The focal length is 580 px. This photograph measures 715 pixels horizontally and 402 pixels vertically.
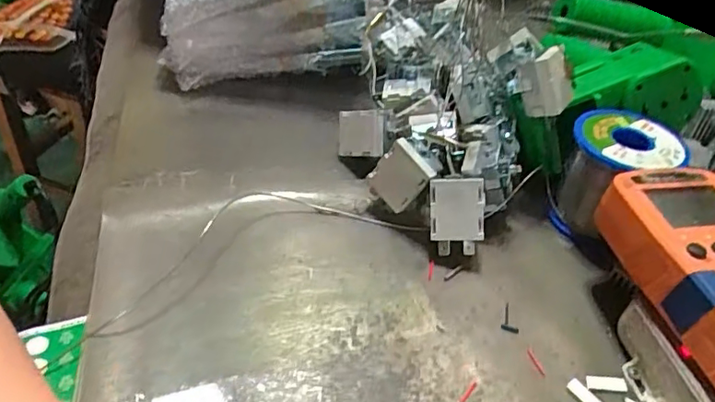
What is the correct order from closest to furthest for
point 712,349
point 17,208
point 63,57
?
1. point 712,349
2. point 17,208
3. point 63,57

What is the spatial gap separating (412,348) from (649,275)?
0.394 feet

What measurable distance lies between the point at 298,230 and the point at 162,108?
165mm

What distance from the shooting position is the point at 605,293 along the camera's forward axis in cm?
32.8

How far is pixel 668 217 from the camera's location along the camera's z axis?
0.930 feet

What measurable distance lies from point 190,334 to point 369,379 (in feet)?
0.306

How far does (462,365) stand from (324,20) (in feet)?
0.921

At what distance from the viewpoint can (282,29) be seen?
17.38 inches

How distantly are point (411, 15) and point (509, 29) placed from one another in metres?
0.129

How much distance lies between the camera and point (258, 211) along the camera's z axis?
34.7 centimetres

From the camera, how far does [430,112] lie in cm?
37.5

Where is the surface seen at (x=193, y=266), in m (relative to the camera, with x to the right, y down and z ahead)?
(-0.092, 0.037, 0.321)

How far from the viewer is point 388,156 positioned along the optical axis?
0.347m

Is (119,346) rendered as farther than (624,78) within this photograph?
No

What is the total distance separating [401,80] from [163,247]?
0.209 m

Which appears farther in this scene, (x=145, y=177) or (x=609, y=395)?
(x=145, y=177)

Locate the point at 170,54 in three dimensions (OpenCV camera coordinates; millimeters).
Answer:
(-139, -109, 431)

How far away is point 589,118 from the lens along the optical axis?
0.355 m

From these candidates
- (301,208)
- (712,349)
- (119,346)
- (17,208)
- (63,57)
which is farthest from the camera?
(63,57)

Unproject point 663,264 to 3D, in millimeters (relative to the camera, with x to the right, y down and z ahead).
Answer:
(145, 30, 272)

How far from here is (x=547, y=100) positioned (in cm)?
34.4

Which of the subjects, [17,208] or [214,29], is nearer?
[214,29]

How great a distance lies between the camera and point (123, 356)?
0.277 m
